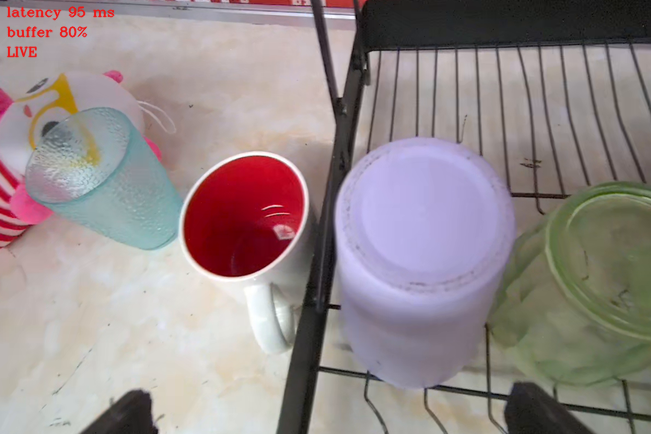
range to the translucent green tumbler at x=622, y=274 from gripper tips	0.134m.
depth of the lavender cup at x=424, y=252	0.121m.
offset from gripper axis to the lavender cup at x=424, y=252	Right by 0.031m, then up by 0.022m.
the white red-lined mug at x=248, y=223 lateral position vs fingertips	Left by 0.062m.
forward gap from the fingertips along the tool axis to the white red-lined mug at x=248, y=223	0.183m.
